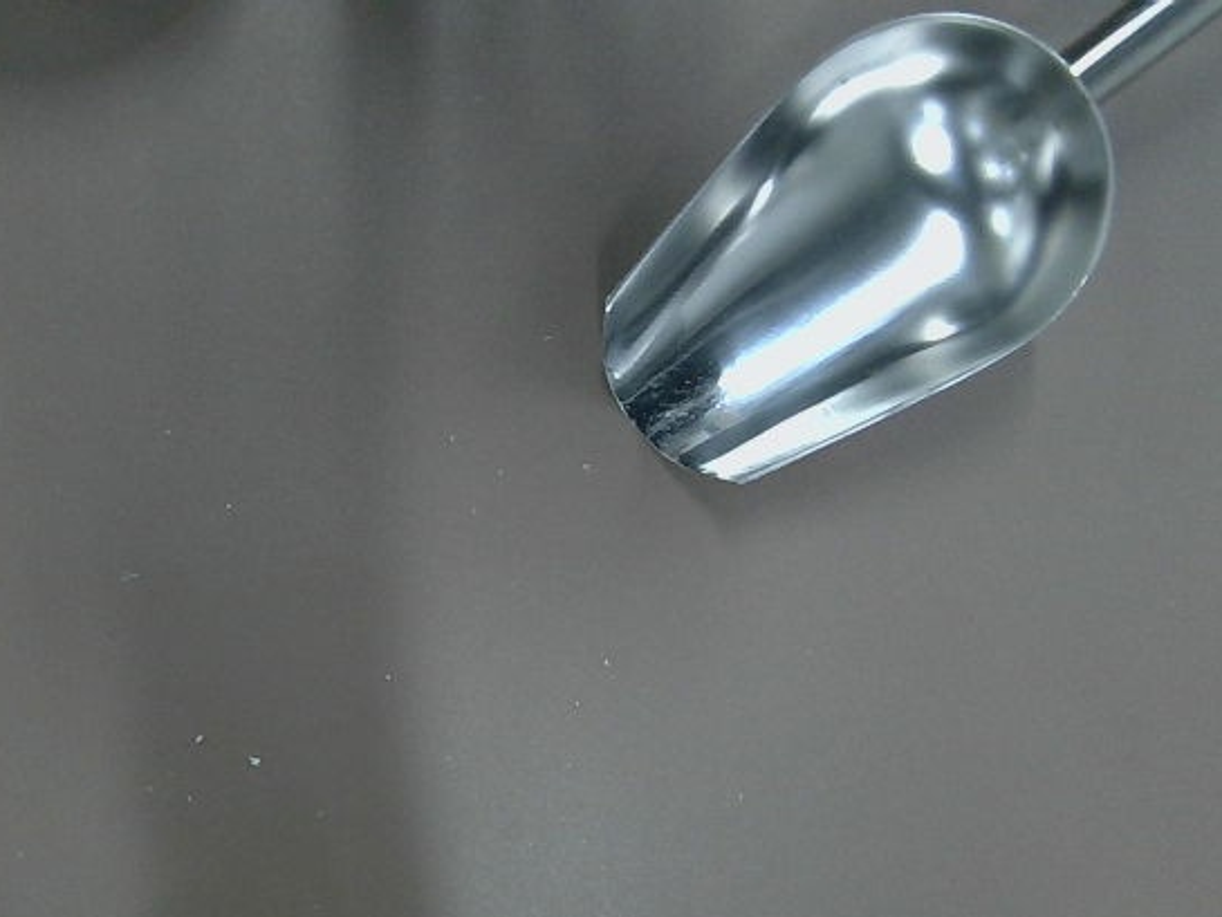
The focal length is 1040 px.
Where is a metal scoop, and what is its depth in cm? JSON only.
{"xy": [873, 249], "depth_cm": 30.9}
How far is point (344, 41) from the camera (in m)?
0.326
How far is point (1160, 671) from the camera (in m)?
0.338
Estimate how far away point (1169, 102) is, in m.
0.326
